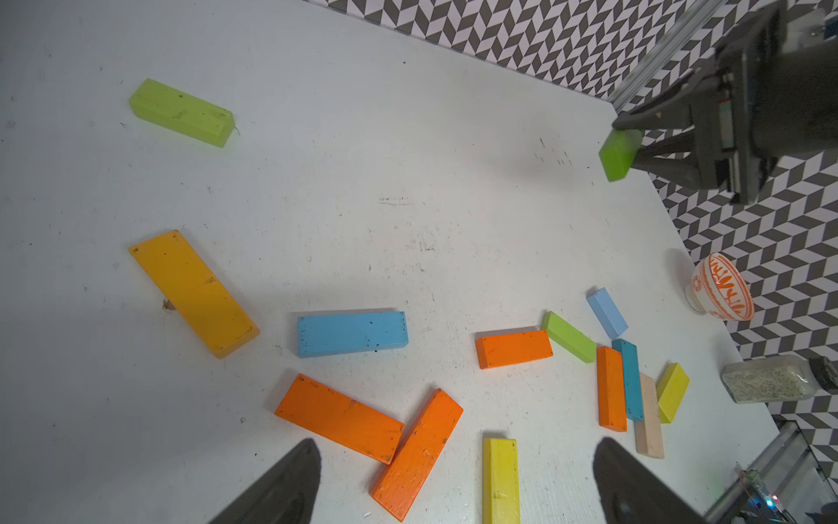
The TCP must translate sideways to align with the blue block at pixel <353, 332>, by 8 cm to the left.
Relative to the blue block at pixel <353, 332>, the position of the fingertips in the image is lower.
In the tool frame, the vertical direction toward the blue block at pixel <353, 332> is down.
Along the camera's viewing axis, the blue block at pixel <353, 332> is 24 cm out.
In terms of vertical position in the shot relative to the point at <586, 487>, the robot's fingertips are further up.
